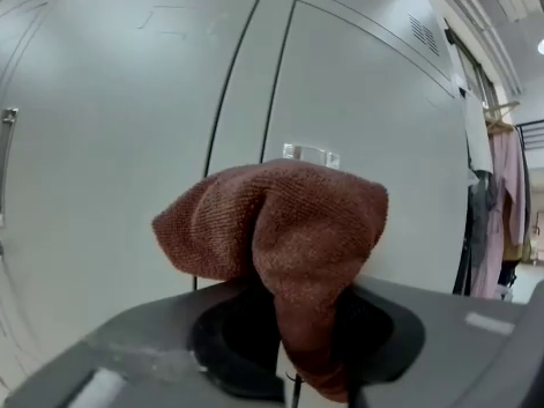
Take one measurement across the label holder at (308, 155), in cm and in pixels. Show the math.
Real size ≈ 4.0 cm
Edges: (283, 149), (339, 161)
Size in the image = √((339 - 283)² + (161 - 149)²) = 57 px
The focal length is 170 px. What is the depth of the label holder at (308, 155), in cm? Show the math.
Distance from the camera = focal length × real size / size in the image = 170 × 4.0 / 57 = 11.9 cm
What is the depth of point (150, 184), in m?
0.08
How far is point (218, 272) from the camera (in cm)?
6.7
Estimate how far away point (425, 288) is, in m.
0.15
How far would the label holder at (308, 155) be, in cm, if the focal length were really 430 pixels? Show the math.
Distance from the camera = focal length × real size / size in the image = 430 × 4.0 / 57 = 30.2 cm
